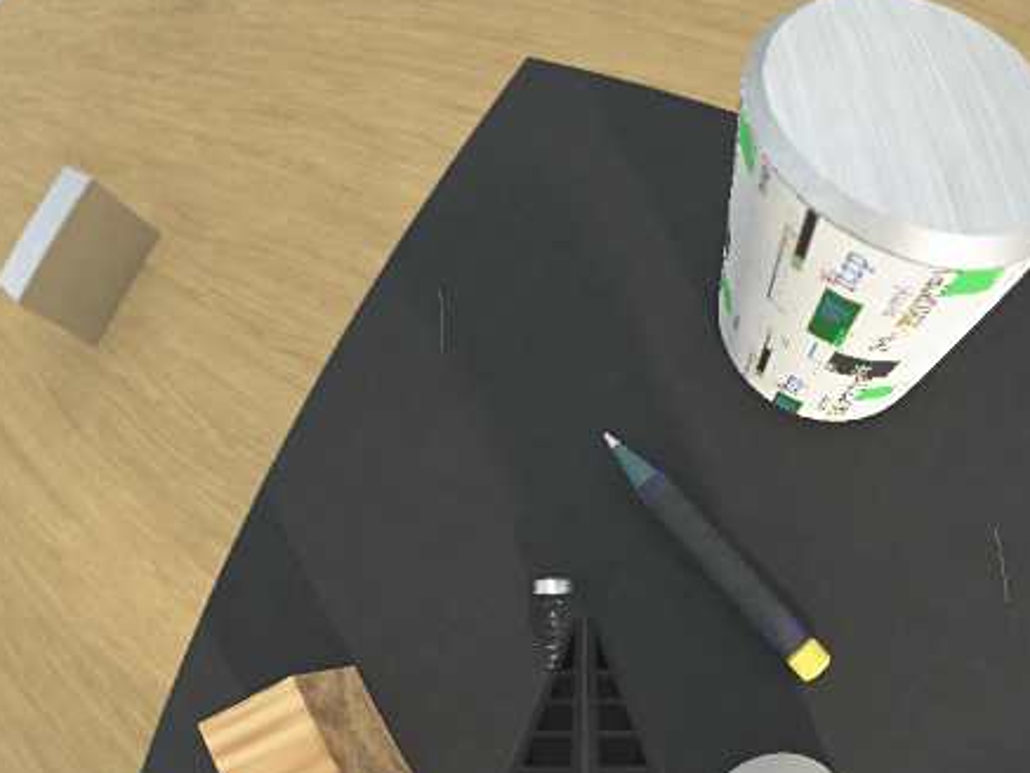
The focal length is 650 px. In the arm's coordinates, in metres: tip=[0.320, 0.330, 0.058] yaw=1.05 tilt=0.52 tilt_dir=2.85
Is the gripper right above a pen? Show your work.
Pen: pixel (722, 564)
Where the gripper would land: (607, 633)
Offset right in the picture: about 0.035 m
Offset up in the picture: about 0.020 m
Picture right, in the arm's axes = (cos(yaw), sin(yaw)) = (cos(1.05), sin(1.05)) = (0.498, 0.867)
Picture up, in the arm's axes = (-sin(yaw), cos(yaw)) = (-0.867, 0.498)
Move = offset right * picture right + offset up * picture up = 0.035 * (0.498, 0.867) + 0.020 * (-0.867, 0.498) = (0.000, 0.040) m
New position = tip + move = (0.320, 0.330) + (0.000, 0.040) = (0.320, 0.370) m
Distance to move = sqrt(0.000^2 + 0.040^2) = 0.040 m
Lined up (within 0.02 m)? 0.040 >= 0.02, so no
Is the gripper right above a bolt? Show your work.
Bolt: pixel (552, 613)
Where the gripper would land: (607, 633)
Offset right in the picture: about -0.016 m
Offset up in the picture: about 0.007 m
Picture right, in the arm's axes = (cos(yaw), sin(yaw)) = (cos(1.05), sin(1.05)) = (0.498, 0.867)
Picture up, in the arm's axes = (-sin(yaw), cos(yaw)) = (-0.867, 0.498)
Move = offset right * picture right + offset up * picture up = -0.016 * (0.498, 0.867) + 0.007 * (-0.867, 0.498) = (-0.014, -0.010) m
New position = tip + move = (0.320, 0.330) + (-0.014, -0.010) = (0.306, 0.320) m
Distance to move = sqrt((-0.014)^2 + (-0.010)^2) = 0.017 m
Lined up (within 0.02 m)? 0.017 < 0.02, so yes
